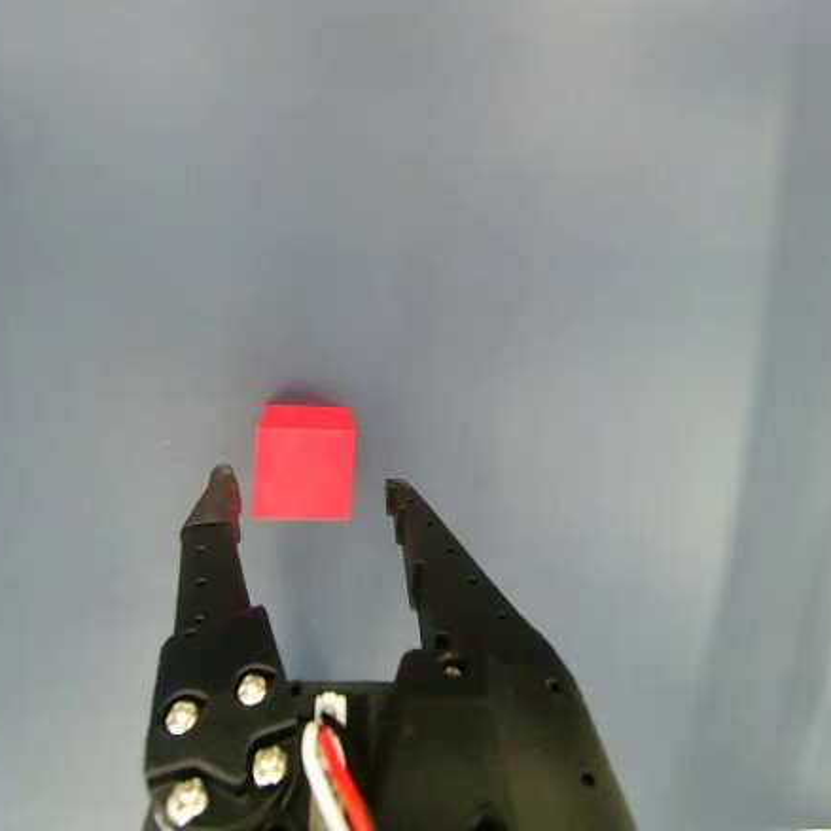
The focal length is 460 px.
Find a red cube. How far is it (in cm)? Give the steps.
Position in the image: (305, 442)
Edges: (256, 461), (352, 465)
Size in the image = √((352 − 256)² + (465 − 461)²) = 96 px
Real size ≈ 2.8 cm
Depth = focal length × real size ÷ size in the image = 460 × 2.8 ÷ 96 = 13.4 cm
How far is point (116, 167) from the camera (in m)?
0.154
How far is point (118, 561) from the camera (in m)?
0.171
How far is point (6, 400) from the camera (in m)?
0.161
